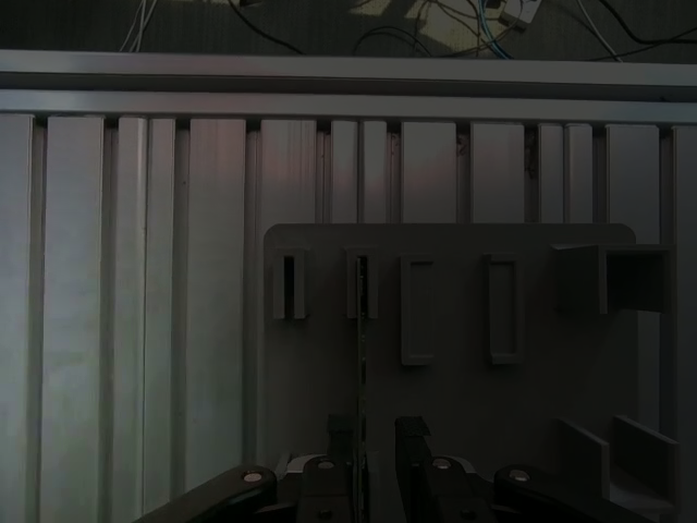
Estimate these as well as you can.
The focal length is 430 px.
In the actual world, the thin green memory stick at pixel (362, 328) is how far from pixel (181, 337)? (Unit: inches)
Roughly 4.0 inches
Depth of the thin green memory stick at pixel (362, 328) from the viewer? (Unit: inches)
Roughly 8.7 inches
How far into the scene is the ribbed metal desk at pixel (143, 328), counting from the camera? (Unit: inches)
Roughly 9.4 inches
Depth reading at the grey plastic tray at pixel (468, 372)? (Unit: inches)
Roughly 9.2 inches
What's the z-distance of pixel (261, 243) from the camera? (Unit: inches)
Roughly 9.5 inches
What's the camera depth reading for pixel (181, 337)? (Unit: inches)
Roughly 9.4 inches
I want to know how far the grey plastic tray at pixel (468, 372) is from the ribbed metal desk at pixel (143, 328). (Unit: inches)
Roughly 7.1 inches
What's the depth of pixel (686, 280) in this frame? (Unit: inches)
Roughly 9.7 inches
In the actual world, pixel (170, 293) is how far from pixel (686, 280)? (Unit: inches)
Roughly 11.6 inches
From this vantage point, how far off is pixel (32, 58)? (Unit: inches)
Roughly 9.4 inches
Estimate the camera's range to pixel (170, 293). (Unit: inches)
Roughly 9.4 inches
